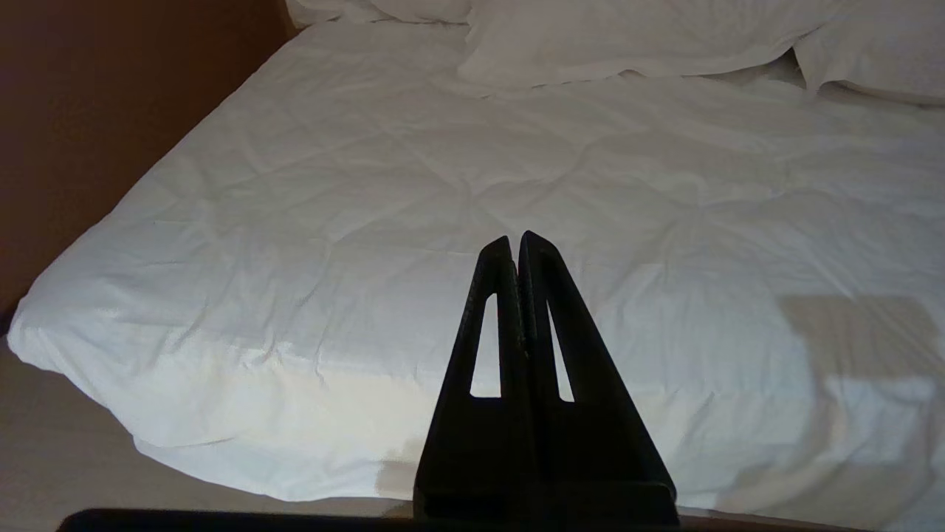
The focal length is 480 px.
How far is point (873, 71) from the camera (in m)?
0.77
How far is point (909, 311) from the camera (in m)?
0.50
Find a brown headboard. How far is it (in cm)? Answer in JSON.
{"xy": [122, 67], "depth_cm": 149.6}
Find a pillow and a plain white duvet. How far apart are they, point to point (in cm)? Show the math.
Pillow: at (543, 41), depth ≈ 89.9 cm
Plain white duvet: at (244, 312), depth ≈ 54.3 cm
Gap in the image plane ≈ 61.5 cm
Depth gap = 89.9 - 54.3 = 35.6 cm
Straight-line distance = sqrt(gap in the image plane^2 + depth gap^2) = sqrt(61.5^2 + 35.6^2) = 71.1 cm
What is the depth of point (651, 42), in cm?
89.2
